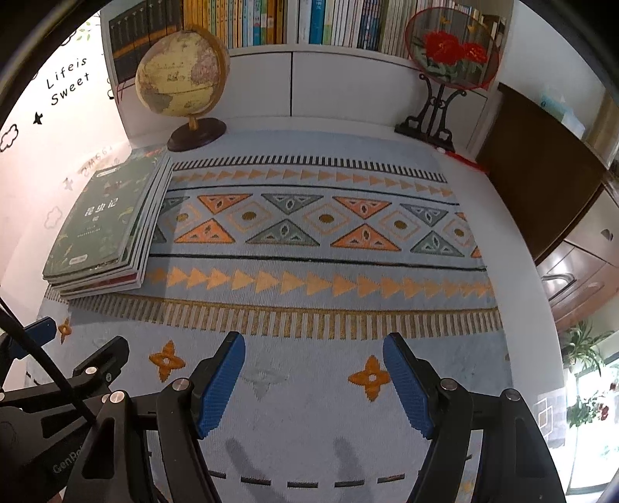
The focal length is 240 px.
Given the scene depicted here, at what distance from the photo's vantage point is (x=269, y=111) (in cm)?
47.4

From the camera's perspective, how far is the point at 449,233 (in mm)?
298

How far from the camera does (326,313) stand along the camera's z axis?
23.0 centimetres

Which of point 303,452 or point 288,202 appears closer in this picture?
point 303,452

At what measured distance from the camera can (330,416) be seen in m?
0.178

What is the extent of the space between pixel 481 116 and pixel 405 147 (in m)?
0.286

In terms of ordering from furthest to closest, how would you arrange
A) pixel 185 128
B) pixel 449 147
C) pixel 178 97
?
pixel 449 147, pixel 185 128, pixel 178 97

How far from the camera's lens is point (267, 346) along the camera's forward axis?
210 mm

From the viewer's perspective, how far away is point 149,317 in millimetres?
214

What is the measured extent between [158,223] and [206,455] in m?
0.297

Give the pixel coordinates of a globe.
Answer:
[181,81]

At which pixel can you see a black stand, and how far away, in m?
(438, 107), 0.385 m

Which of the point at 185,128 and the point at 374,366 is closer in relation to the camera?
the point at 374,366

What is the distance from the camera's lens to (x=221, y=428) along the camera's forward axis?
0.542 feet

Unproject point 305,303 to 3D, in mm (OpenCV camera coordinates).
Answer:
(-6, 33, 235)

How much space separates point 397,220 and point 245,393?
0.274 metres

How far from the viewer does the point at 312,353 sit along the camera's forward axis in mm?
209

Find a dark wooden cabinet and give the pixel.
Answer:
(542, 163)

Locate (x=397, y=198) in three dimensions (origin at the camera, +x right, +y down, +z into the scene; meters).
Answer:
(0.128, -0.107, 0.328)

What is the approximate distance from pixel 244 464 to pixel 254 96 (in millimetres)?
646
